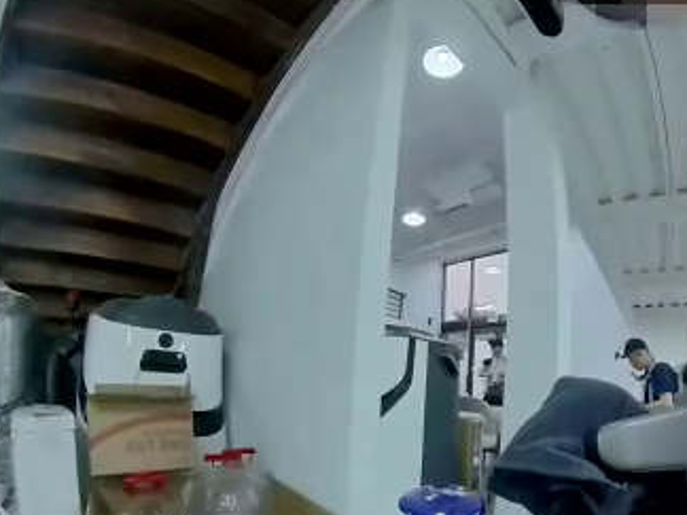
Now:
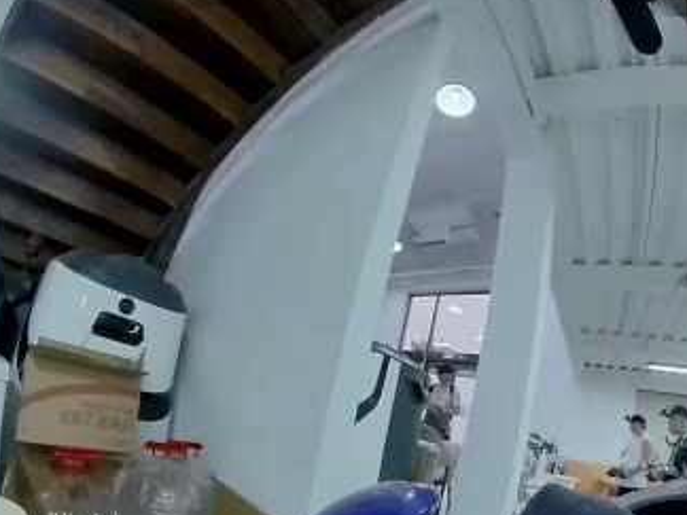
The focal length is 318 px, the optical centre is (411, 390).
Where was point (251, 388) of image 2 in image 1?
[288, 393]
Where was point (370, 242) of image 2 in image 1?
[363, 239]
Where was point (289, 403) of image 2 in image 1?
[320, 402]
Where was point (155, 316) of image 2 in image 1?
[194, 343]
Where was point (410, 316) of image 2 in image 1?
[447, 286]
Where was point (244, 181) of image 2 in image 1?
[249, 197]
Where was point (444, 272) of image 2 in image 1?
[474, 234]
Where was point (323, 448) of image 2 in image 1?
[353, 438]
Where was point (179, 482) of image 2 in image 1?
[237, 485]
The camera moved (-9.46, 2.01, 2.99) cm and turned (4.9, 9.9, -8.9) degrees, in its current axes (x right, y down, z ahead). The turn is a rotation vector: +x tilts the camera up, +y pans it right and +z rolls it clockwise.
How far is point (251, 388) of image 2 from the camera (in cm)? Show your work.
Match in image 1: (288, 393)
Lens distortion: too large to triangulate
Estimated depth ≈ 86.4 cm
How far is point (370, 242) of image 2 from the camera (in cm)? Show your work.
Match in image 1: (363, 239)
Lens distortion: too large to triangulate
Estimated depth ≈ 73.3 cm
